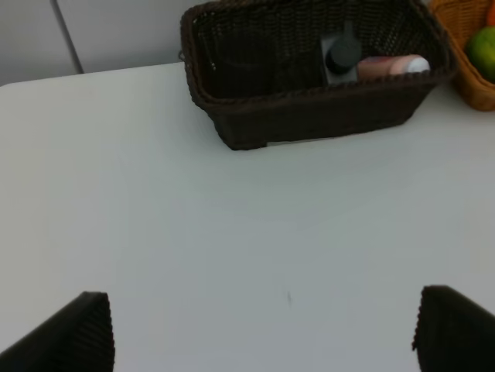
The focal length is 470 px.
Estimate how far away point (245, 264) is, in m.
0.495
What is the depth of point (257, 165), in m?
0.572
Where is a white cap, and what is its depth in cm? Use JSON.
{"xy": [418, 65], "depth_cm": 52.7}
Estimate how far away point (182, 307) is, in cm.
47.0
